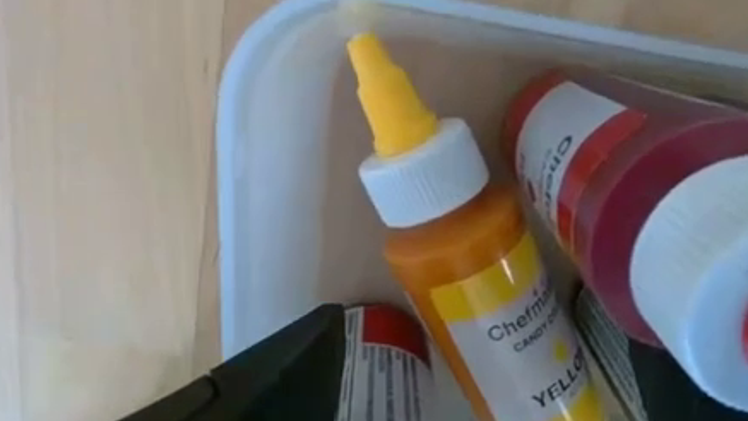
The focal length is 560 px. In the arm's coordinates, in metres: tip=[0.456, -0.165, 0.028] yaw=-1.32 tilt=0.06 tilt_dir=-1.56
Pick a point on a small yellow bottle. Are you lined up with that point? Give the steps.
Small yellow bottle: at (461, 250)
Where the gripper would land: (489, 309)
Offset right in the image ≈ -0.006 m
Offset up in the image ≈ 0.014 m
Image right, in the arm's axes = (cos(yaw), sin(yaw)) = (cos(-1.32), sin(-1.32)) = (0.248, -0.969)
Image up, in the arm's axes = (-sin(yaw), cos(yaw)) = (0.969, 0.248)
Move = offset right × image right + offset up × image up = -0.006 × (0.248, -0.969) + 0.014 × (0.969, 0.248) = (0.012, 0.009) m
New position = tip + move = (0.456, -0.165) + (0.012, 0.009) = (0.468, -0.156) m
Length of the move = √(0.012² + 0.009²) = 0.015 m
Lined up (within 0.02 m)? 0.015 < 0.02, so yes
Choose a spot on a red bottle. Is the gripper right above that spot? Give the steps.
Red bottle: at (608, 137)
Where the gripper would land: (489, 309)
Offset right in the image ≈ 0.015 m
Offset up in the image ≈ 0.039 m
Image right, in the arm's axes = (cos(yaw), sin(yaw)) = (cos(-1.32), sin(-1.32)) = (0.248, -0.969)
Image up, in the arm's axes = (-sin(yaw), cos(yaw)) = (0.969, 0.248)
Move = offset right × image right + offset up × image up = 0.015 × (0.248, -0.969) + 0.039 × (0.969, 0.248) = (0.042, -0.005) m
New position = tip + move = (0.456, -0.165) + (0.042, -0.005) = (0.498, -0.170) m
Length of the move = √(0.042² + (-0.005)²) = 0.042 m
Lined up (within 0.02 m)? 0.042 ≥ 0.02, so no
